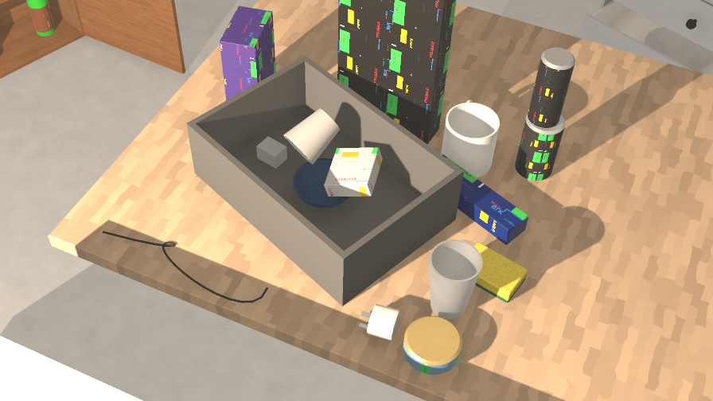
**Question:** As seen in the photo, which lies farther from the camera: the spot at pixel (x=352, y=297) or the spot at pixel (x=82, y=124)?
**Answer:** the spot at pixel (x=82, y=124)

**Question:** Relative to the camera, is the spot at pixel (x=172, y=87) nearer than the can at pixel (x=538, y=150)? Yes or no?
**Answer:** no

**Question:** Which object has the greater depth, the spot at pixel (x=487, y=276) or the spot at pixel (x=496, y=157)?
**Answer:** the spot at pixel (x=496, y=157)

**Question:** Estimate the distance from the camera to the box at pixel (x=247, y=49). I need it in metres.
**Answer:** ~1.50 m

**Question:** How far is the spot at pixel (x=274, y=131) from where the picture was taken in metres?
**Answer:** ~1.60 m

**Question:** what is distance between the box at pixel (x=247, y=49) and the can at pixel (x=538, y=150)
I need it in metres.
**Answer:** ~0.52 m

**Question:** Checking: how far is the spot at pixel (x=409, y=17) from my camera right now in metres?
**Answer:** ~1.41 m

